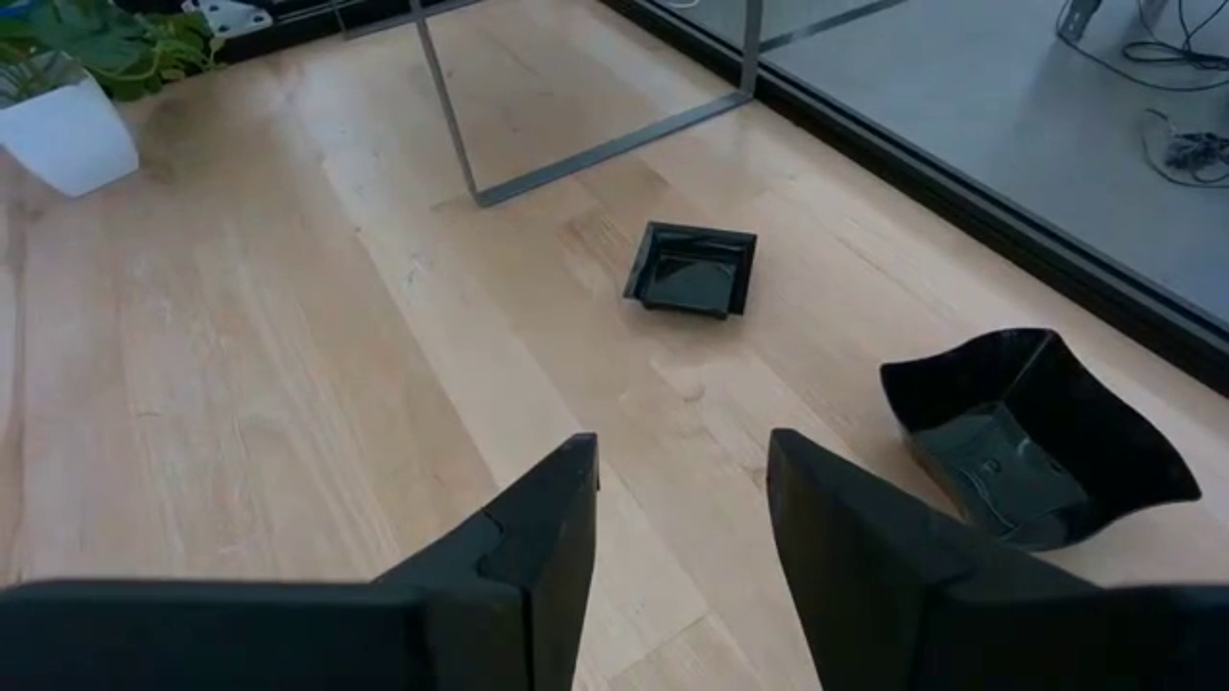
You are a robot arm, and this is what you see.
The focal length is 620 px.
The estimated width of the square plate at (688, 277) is 6.2cm.
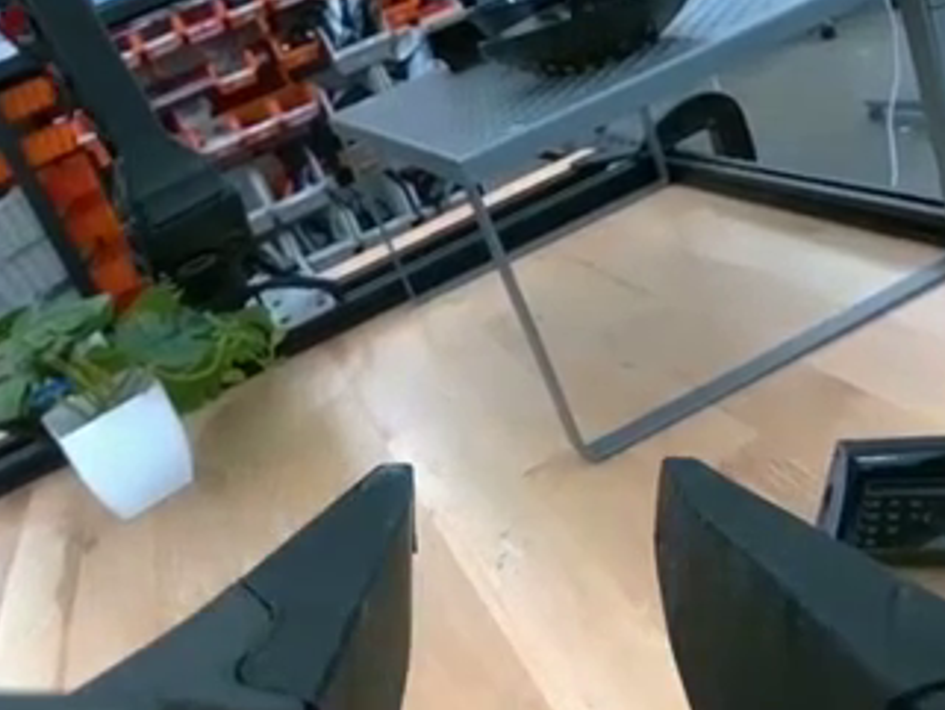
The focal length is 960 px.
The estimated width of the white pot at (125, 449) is 6.2cm.
